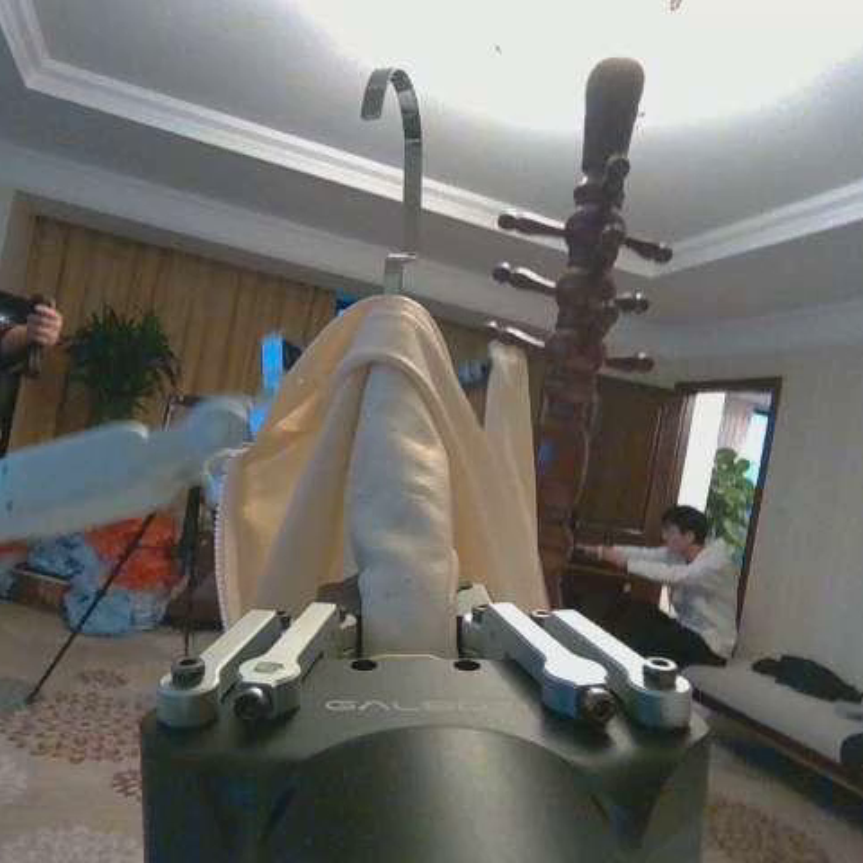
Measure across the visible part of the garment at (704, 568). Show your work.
Real size ≈ 42.7 cm
Edge pixels: (670, 603), (727, 545)
Size in the image = √((727 − 670)² + (603 − 545)²) = 81 px
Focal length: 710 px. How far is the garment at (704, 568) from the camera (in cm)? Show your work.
Distance = focal length × real size / size in the image = 710 × 42.7 / 81 = 374.3 cm
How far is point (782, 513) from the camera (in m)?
4.200
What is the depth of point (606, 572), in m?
3.611
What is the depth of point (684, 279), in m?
4.160
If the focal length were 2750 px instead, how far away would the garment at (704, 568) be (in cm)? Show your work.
Distance = focal length × real size / size in the image = 2750 × 42.7 / 81 = 1449.7 cm
